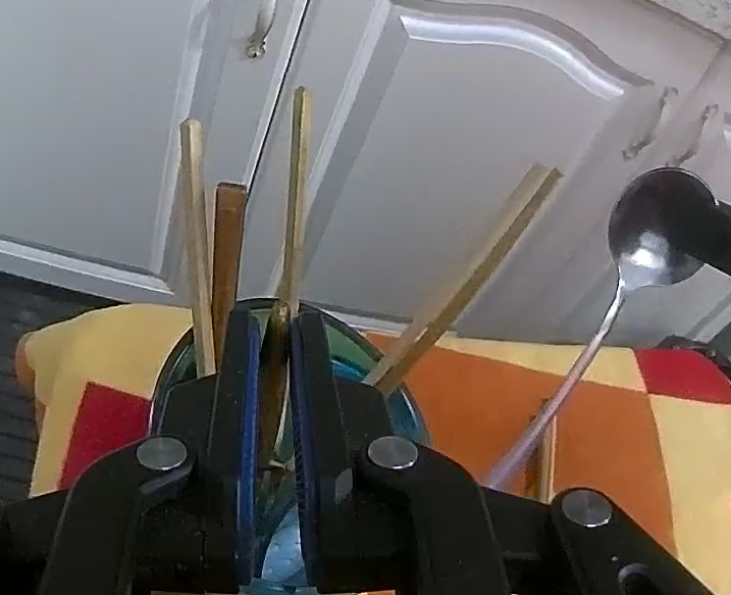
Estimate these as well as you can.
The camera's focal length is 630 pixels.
What is the distance between the camera and the spot at 669,278 (centimeters)?
The spot at 669,278 is at a depth of 20.7 cm.

For this image, determine the depth of the spot at 385,456. Measure in centimeters.
The spot at 385,456 appears at a camera distance of 8.5 cm.

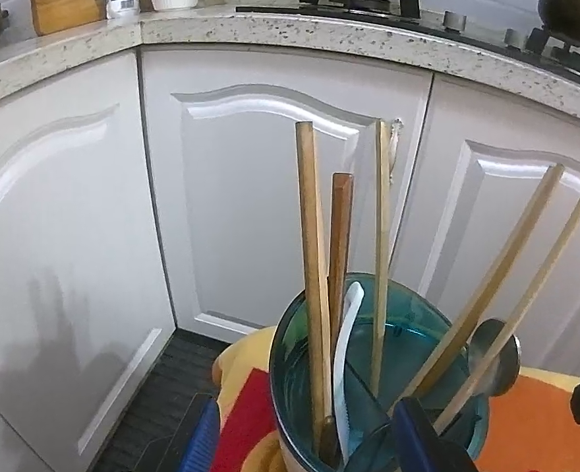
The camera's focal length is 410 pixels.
What is the distance between the camera and the spot at 10,23 (centimeters)?
The spot at 10,23 is at a depth of 63.9 cm.

For this image, determine the depth of the spot at 267,140. Measure in centimeters.
The spot at 267,140 appears at a camera distance of 62.3 cm.

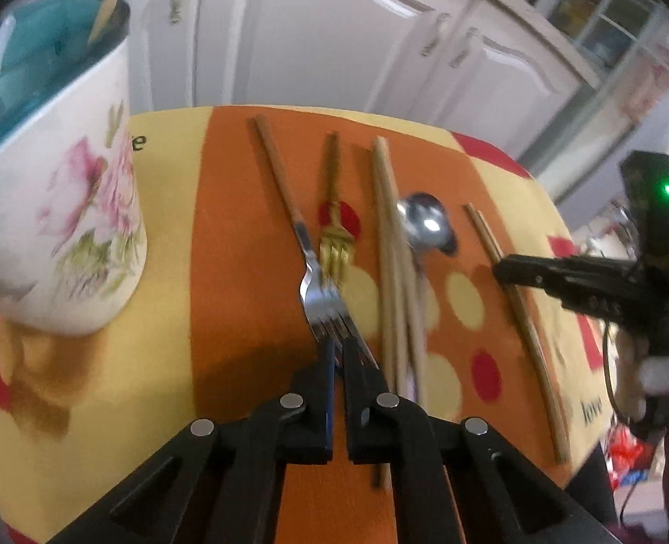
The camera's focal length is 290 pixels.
What is the distance between the camera and the spot at 505,63 (centimeters)?
The spot at 505,63 is at a depth of 41.9 cm.

For this image, determine the depth of the spot at 121,318. Measure in centimeters.
The spot at 121,318 appears at a camera distance of 11.5 cm.

